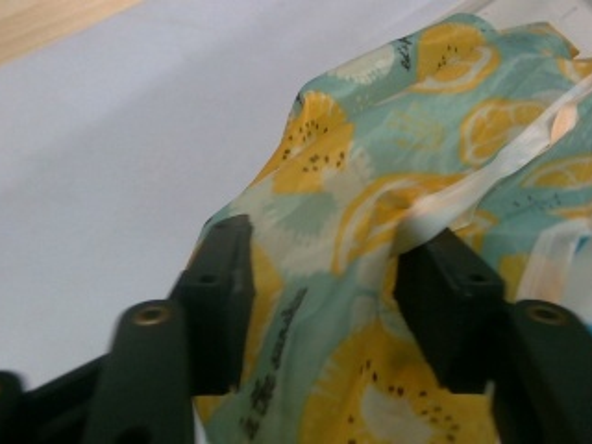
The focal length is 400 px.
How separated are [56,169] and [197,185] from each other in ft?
0.330

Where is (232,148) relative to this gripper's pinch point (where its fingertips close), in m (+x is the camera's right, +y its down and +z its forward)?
(-0.054, -0.055, 0.216)

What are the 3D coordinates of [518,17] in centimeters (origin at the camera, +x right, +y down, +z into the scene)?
(24.3, -22.3, 44.1)

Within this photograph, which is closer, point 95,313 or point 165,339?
point 165,339

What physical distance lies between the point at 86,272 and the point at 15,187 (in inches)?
3.11

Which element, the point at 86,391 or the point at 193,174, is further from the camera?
the point at 193,174

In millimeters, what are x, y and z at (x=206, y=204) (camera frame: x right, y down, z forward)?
(-69, -13, 306)

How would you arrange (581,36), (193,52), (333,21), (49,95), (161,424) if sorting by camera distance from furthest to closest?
1. (581,36)
2. (333,21)
3. (193,52)
4. (49,95)
5. (161,424)

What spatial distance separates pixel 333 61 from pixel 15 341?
0.334 meters

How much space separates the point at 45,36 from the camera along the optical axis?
1.051ft

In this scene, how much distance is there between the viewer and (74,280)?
27.0 centimetres

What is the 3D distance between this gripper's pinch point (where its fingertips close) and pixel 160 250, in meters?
0.209

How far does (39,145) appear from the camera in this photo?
0.288m

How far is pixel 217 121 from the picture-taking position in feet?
1.074

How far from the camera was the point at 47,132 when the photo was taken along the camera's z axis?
292 millimetres

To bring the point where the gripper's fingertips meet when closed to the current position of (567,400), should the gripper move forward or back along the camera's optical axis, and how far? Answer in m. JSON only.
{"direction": "back", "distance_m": 0.056}

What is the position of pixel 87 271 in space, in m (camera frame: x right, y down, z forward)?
(-0.144, 0.034, 0.274)

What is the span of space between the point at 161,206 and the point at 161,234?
0.070 ft

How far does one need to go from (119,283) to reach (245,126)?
0.157 meters

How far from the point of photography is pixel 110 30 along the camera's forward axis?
32.6 cm

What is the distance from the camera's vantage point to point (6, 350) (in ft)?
0.823

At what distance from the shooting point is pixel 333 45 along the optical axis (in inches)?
14.84

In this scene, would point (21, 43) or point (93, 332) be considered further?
point (21, 43)

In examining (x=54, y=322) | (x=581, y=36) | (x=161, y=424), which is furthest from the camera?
(x=581, y=36)

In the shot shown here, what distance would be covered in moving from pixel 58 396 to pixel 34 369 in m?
0.238

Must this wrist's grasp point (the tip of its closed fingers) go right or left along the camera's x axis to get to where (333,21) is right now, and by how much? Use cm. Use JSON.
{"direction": "right", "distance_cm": 3.4}

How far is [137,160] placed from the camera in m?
0.302
